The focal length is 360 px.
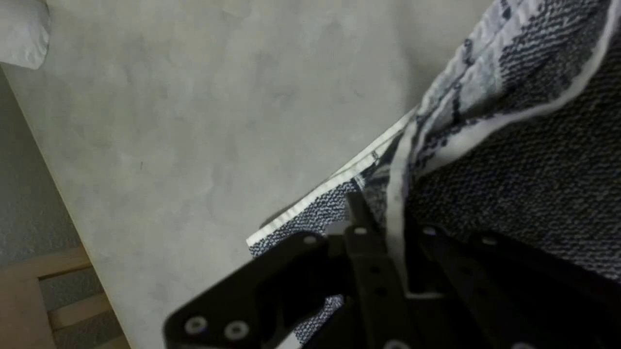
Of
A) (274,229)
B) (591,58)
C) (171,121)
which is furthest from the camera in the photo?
(171,121)

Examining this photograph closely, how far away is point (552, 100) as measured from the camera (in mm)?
148

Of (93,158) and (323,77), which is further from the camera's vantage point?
(93,158)

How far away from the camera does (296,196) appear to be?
299 mm

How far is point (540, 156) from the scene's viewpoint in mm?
155

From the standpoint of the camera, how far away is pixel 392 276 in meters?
0.095

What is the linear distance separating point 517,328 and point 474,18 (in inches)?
8.44

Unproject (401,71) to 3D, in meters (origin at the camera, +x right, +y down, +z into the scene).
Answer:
(0.065, -0.074, 0.254)

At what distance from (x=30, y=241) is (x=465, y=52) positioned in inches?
21.44

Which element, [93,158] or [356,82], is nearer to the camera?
[356,82]

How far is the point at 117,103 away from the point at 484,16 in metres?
0.396

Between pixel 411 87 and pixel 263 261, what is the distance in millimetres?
188

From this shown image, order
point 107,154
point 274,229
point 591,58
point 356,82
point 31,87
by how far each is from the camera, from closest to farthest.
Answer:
point 591,58, point 356,82, point 274,229, point 107,154, point 31,87

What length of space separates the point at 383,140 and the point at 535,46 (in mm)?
123

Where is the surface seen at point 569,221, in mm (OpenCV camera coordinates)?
(112, 20, 154)

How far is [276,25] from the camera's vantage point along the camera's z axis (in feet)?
0.997

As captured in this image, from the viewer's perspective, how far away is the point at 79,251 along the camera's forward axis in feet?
1.481

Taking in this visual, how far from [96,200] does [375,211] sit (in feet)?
1.348

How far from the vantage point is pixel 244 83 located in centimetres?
32.2

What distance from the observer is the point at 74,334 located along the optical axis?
1.392ft

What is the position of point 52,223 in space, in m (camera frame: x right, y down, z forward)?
(-0.350, 0.064, 0.483)

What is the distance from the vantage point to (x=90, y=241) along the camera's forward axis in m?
0.443

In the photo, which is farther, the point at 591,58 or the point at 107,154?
the point at 107,154
